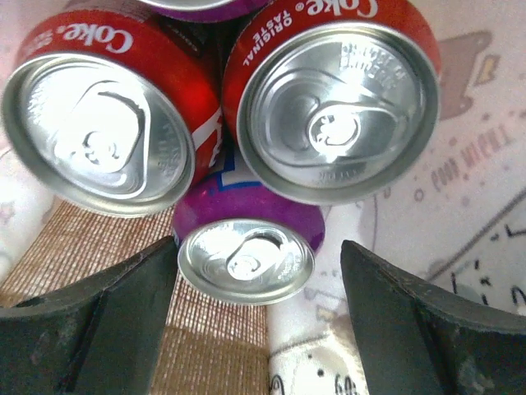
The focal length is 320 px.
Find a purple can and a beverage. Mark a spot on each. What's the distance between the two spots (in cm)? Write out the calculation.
Purple can: at (205, 11), depth ≈ 7.3 cm
Beverage: at (348, 66), depth ≈ 7.5 cm
Gap in the image plane ≈ 3.5 cm
Depth gap = 7.5 - 7.3 = 0.2 cm
Distance = sqrt(gap in the image plane^2 + depth gap^2) = sqrt(3.5^2 + 0.2^2) = 3.5 cm
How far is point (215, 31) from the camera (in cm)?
9.7
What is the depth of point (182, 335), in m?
0.14
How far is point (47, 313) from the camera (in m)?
0.06
